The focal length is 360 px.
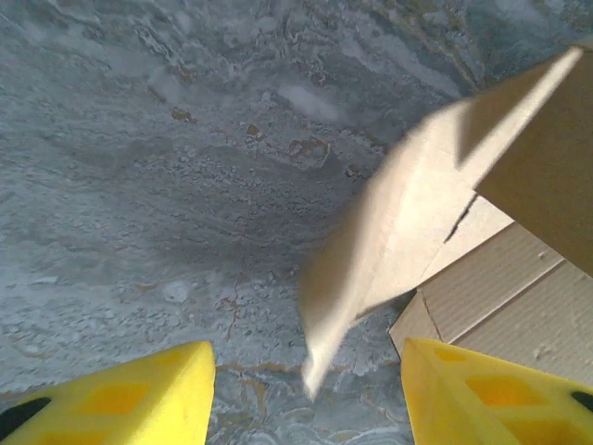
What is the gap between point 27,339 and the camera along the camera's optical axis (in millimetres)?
151

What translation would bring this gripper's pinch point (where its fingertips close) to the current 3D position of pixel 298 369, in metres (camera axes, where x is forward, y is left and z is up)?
(0.090, 0.002, -0.039)

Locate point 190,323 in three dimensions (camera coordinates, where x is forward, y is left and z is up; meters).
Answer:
(0.169, 0.052, -0.047)

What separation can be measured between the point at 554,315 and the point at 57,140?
293 mm

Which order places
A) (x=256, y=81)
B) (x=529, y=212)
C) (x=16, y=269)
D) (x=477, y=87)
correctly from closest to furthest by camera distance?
(x=529, y=212) < (x=16, y=269) < (x=256, y=81) < (x=477, y=87)

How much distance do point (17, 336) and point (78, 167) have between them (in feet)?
0.246

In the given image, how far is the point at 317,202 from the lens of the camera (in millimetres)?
188

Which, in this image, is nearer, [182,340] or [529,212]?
[529,212]

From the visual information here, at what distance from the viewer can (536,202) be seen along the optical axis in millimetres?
91

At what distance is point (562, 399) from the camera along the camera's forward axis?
6.1cm

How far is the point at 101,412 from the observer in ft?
0.206

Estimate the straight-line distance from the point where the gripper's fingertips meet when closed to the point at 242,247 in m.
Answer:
0.092

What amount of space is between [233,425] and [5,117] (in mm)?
170

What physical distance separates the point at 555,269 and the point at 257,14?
23.4 cm

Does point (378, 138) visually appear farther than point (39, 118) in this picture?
Yes

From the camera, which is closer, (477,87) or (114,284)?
(114,284)

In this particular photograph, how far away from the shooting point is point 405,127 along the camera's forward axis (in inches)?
8.01

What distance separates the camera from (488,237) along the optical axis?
0.708 ft

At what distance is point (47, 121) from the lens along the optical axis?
0.509ft

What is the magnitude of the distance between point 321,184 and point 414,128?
6.5 cm

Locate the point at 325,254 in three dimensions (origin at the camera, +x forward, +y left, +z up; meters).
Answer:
(0.188, -0.013, -0.016)

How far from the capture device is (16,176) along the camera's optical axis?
15.2cm

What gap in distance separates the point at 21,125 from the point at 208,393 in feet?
0.466

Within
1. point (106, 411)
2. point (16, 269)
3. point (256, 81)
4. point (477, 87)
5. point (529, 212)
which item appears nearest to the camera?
point (106, 411)

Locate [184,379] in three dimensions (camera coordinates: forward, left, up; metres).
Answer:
(0.074, 0.024, -0.032)

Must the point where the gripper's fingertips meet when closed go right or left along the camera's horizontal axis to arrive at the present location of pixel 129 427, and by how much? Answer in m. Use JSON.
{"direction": "left", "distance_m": 0.028}

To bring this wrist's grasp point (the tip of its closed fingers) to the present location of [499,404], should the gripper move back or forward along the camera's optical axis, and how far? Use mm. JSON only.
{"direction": "back", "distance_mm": 22}
